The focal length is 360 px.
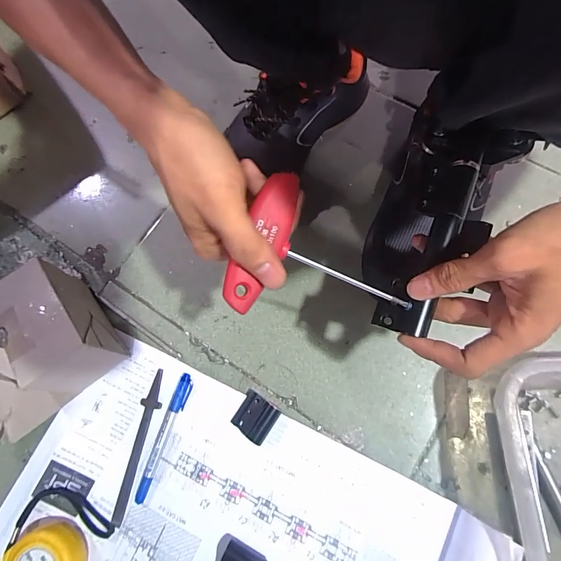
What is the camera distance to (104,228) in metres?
0.46

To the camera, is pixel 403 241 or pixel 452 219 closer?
pixel 452 219

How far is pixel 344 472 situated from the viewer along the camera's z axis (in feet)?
1.16

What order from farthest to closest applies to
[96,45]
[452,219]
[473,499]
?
[473,499], [452,219], [96,45]

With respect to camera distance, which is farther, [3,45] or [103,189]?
[3,45]

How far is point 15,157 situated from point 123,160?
0.16m

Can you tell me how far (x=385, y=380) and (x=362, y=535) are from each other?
0.473ft

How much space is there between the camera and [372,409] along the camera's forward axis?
1.230 ft

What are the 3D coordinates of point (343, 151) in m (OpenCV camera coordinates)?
(0.080, -0.166, 0.461)

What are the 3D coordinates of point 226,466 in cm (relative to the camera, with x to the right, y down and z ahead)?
(-5.5, 18.7, 36.2)

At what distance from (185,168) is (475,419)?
360 mm

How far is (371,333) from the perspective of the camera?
39.6 centimetres

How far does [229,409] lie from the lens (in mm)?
380

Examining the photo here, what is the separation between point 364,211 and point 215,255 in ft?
0.85

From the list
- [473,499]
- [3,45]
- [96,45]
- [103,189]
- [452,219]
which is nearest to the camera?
[96,45]

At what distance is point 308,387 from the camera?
387mm

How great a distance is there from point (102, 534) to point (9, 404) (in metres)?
0.17

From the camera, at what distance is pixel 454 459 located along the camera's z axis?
35.4 centimetres

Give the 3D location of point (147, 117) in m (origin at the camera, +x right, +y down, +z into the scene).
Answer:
(-0.077, -0.094, 0.209)

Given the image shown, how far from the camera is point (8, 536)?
0.34 m

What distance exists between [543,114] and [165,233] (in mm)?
384

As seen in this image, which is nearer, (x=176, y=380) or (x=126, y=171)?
(x=176, y=380)

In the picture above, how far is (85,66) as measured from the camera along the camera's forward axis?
8.56 inches
